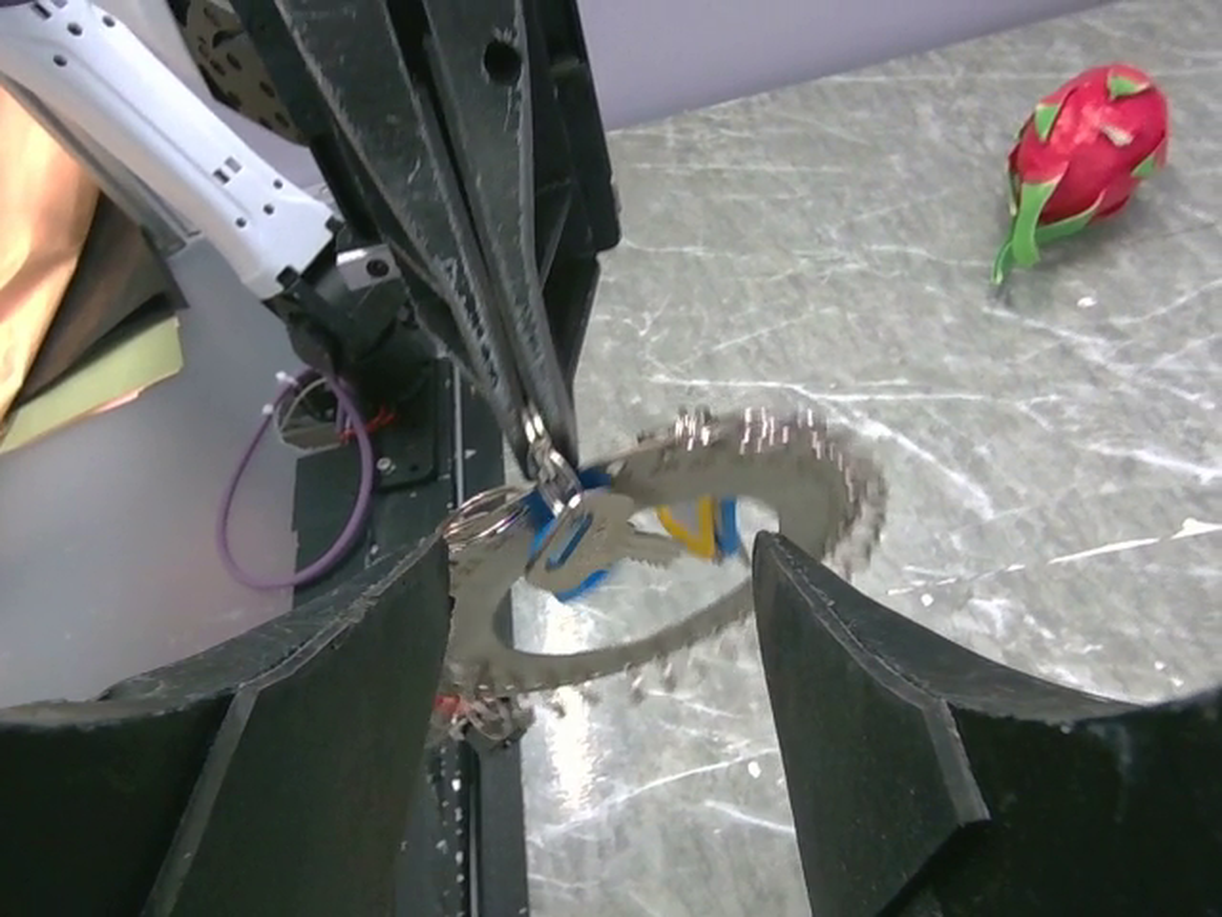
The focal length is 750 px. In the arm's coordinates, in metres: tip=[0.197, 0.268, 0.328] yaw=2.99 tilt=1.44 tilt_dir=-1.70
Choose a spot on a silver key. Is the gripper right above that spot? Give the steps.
Silver key: pixel (592, 535)
Spot straight below the gripper: (724, 792)
Gap right in the picture ~ -0.006 m
Gap up in the picture ~ 0.012 m
Picture right, in the arm's axes = (cos(yaw), sin(yaw)) = (cos(2.99), sin(2.99)) = (-0.989, 0.151)
Picture up, in the arm's axes = (-sin(yaw), cos(yaw)) = (-0.151, -0.989)
Move = gap right * picture right + gap up * picture up = -0.006 * (-0.989, 0.151) + 0.012 * (-0.151, -0.989) = (0.004, -0.013) m
Goal = tip + move = (0.197, 0.268) + (0.004, -0.013) = (0.201, 0.255) m
Distance to move = sqrt(0.004**2 + (-0.013)**2) = 0.014 m
Lined up (within 0.02 m)? 0.014 < 0.02, so yes
